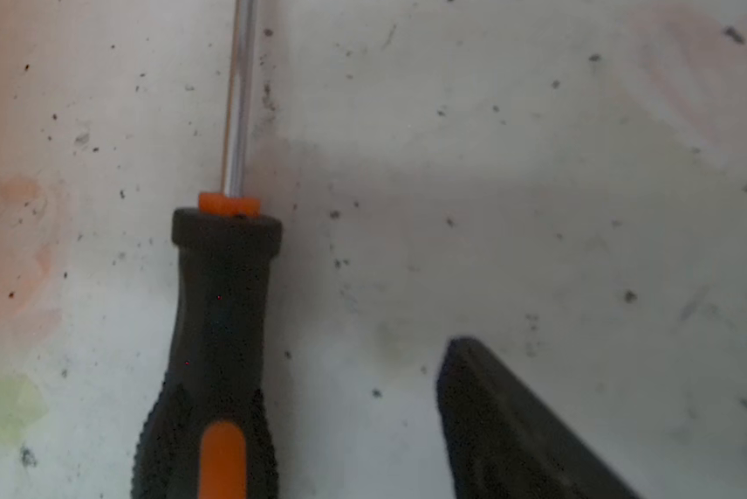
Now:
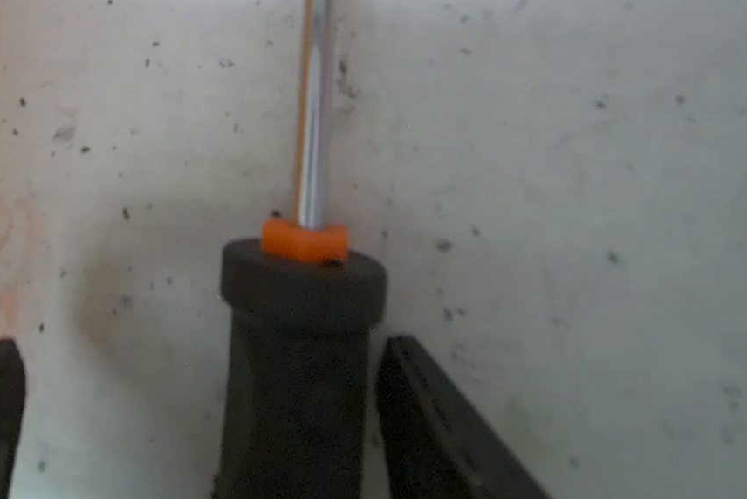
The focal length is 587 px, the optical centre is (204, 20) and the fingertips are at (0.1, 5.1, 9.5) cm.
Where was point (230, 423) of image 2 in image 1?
[175, 334]
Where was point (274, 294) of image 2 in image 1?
[201, 238]
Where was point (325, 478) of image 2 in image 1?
[234, 359]
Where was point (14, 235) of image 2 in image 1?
[48, 210]
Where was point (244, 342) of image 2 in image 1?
[183, 272]
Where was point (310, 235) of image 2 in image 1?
[229, 201]
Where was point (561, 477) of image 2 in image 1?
[415, 380]
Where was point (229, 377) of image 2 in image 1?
[178, 303]
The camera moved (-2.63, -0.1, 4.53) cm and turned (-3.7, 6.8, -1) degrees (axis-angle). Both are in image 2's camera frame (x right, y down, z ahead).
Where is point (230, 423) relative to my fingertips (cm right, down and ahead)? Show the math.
In image 1: (175, 334)
Lens distortion: small
Corrected for the turn = (175, 334) rotated by (3.7, -6.8, 1) degrees = (101, 289)
Shift in y = 289 − 423 = -134 px
Pixels from centre = 289 − 20 = 269 px
Depth = (focal length × move down − pixels from centre × move ahead) ÷ shift = (587 × (-0.1) − 269 × 4.53) ÷ (-134) = (-58.7 − 1218.57) ÷ (-134) = -1277.27 ÷ (-134) = 9.5 cm
Right of the camera ≈ 0.4 cm
Down from the camera ≈ 6.1 cm
Offset = (right, down, depth) − fingertips = (0.4, 6.1, 9.5) − (0.1, 5.1, 9.5) = (0.3, 1.0, 0.0) cm
Between the fingers? yes
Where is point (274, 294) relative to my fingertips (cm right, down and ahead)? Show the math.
In image 1: (201, 238)
Lens distortion: small
Corrected for the turn = (201, 238) rotated by (3.7, -6.8, 1) degrees = (128, 197)
Shift in x = 128 − 274 = -146 px
Pixels from centre = 128 − 204 = -76 px
Depth = (focal length × move right − pixels from centre × move ahead) ÷ shift = (587 × (-2.63) − (-76) × 4.53) ÷ (-146) = (-1543.81 − (-344.28)) ÷ (-146) = -1199.53 ÷ (-146) = 8.2 cm
Right of the camera ≈ 1.0 cm
Down from the camera ≈ 3.6 cm
Offset = (right, down, depth) − fingertips = (1.0, 3.6, 8.2) − (0.1, 5.1, 9.5) = (0.9, -1.5, -1.3) cm
Between the fingers? no
